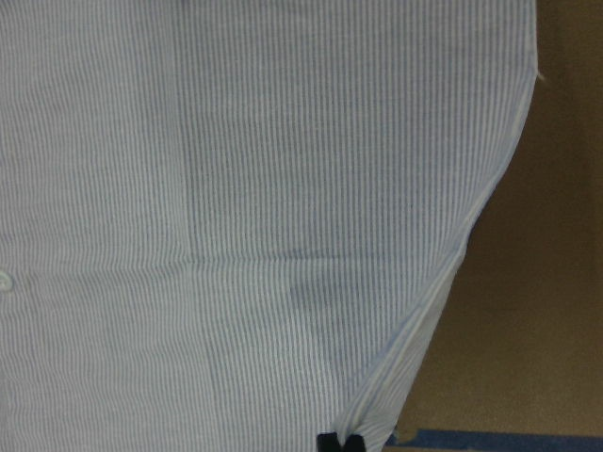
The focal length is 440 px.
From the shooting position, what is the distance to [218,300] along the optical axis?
0.217 m

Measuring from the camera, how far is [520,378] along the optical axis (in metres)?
0.196

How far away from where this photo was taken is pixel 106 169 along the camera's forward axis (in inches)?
8.66

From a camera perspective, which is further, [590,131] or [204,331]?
[204,331]

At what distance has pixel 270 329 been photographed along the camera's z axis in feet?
0.705

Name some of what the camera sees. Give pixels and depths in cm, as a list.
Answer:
- shirt [236,188]: 20.8 cm

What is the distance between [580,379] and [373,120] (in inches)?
5.76

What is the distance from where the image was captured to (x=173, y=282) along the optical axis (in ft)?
0.722

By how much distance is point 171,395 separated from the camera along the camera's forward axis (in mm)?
231

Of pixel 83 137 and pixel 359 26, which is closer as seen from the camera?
pixel 359 26

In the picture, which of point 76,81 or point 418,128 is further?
point 76,81

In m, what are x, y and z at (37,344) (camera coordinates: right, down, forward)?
(-0.149, 0.067, 0.244)

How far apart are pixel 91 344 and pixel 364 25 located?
0.212m

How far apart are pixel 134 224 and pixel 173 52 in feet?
0.282

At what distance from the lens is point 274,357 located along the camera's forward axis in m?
0.216

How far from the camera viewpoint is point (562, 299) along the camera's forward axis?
0.188 metres

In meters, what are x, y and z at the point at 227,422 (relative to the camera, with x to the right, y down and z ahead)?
(-0.039, 0.103, 0.226)

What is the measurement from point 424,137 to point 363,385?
106 mm
